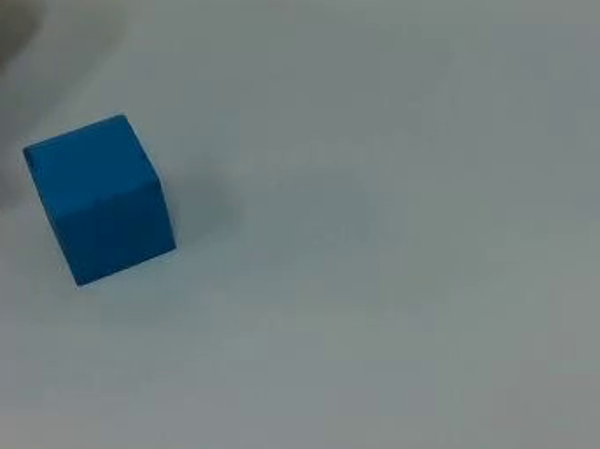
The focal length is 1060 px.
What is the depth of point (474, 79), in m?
0.58
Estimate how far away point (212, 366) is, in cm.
46.2
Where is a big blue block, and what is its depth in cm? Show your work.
Pixel: (97, 180)
Opposite edges: (77, 130), (128, 265)
Apparent span = sqrt((128 - 77)^2 + (265 - 130)^2) = 144 px
Real span: about 6.6 cm
Depth = focal length * real span / apparent span = 1060 * 6.6 / 144 = 48.6 cm
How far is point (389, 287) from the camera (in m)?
0.49
